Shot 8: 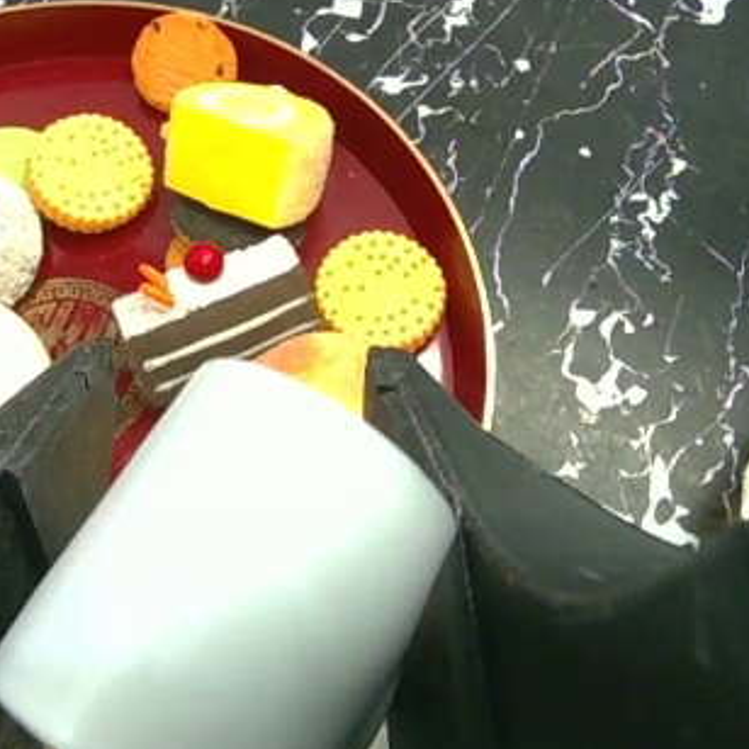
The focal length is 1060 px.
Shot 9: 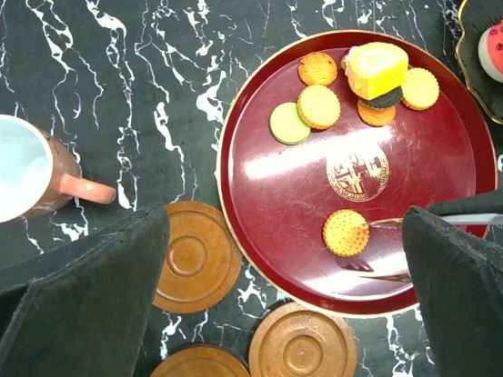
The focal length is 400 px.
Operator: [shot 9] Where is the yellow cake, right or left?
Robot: right
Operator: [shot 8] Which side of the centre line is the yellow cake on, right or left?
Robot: left
